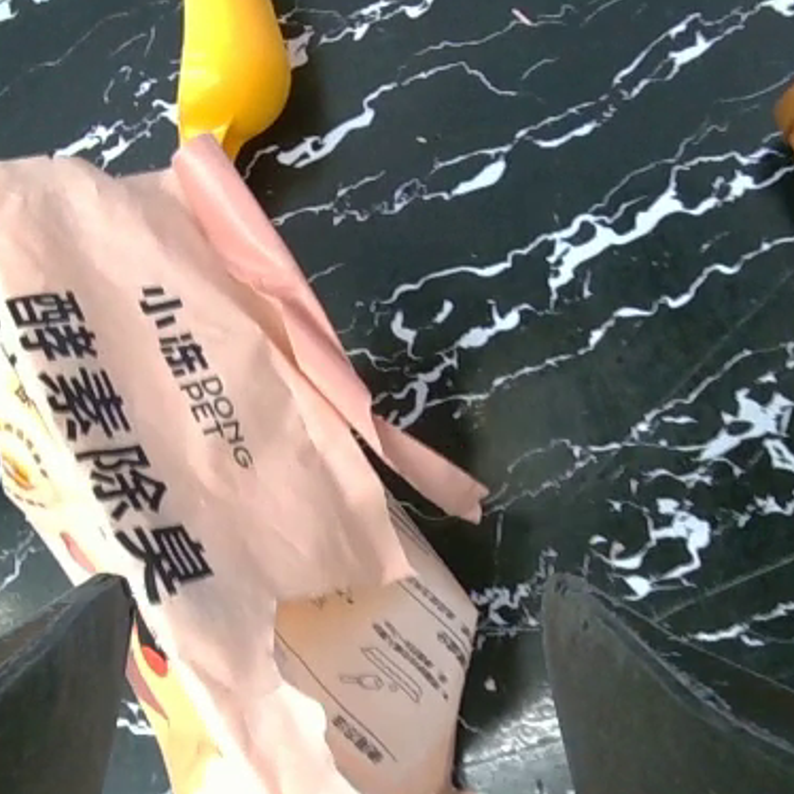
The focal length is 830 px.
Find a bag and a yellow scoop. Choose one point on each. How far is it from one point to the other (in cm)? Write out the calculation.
Bag: pixel (179, 406), depth ≈ 26.1 cm
Yellow scoop: pixel (236, 62), depth ≈ 37.6 cm
Difference in the image plane ≈ 16.8 cm
Depth difference = 37.6 - 26.1 = 11.5 cm
Total distance = sqrt(difference in the image plane^2 + depth difference^2) = sqrt(16.8^2 + 11.5^2) = 20.4 cm
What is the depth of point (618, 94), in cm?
36.4
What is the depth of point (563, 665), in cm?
13.7
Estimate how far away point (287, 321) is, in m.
0.287
